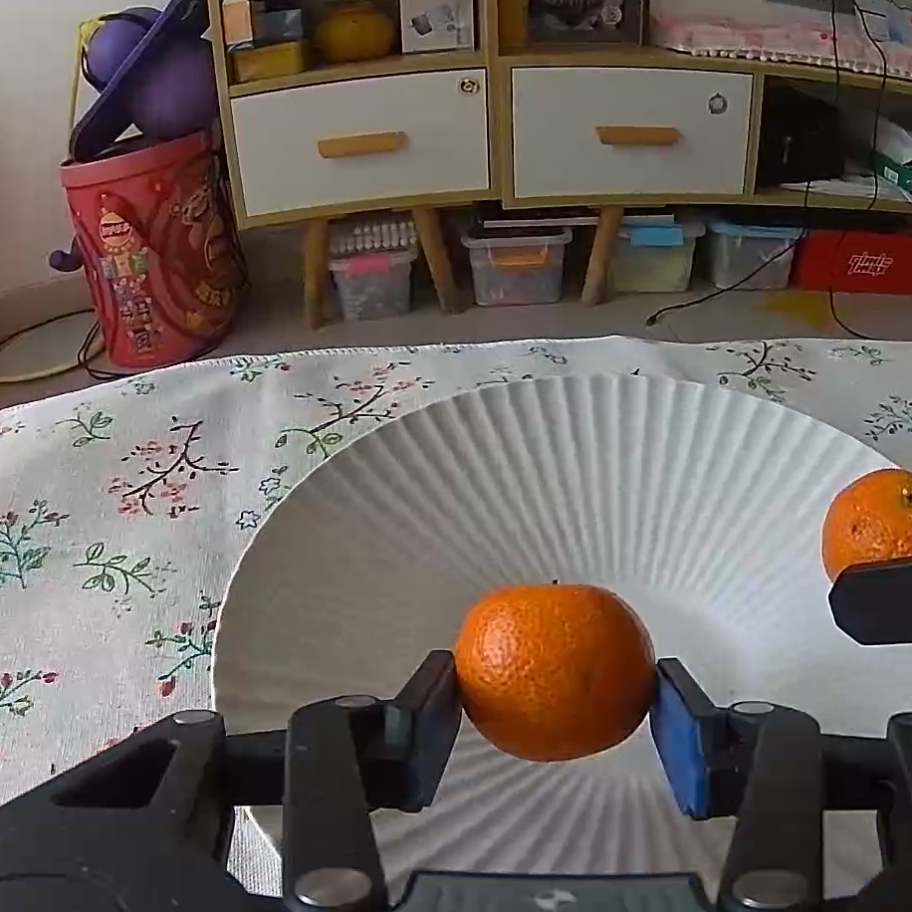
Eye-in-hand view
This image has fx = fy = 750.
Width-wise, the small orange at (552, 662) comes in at 3.7 centimeters.
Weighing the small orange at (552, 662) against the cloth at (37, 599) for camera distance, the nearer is the small orange.
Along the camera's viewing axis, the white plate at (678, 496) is 24.5 centimeters out.
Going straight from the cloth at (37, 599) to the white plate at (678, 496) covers 23.1 centimeters.
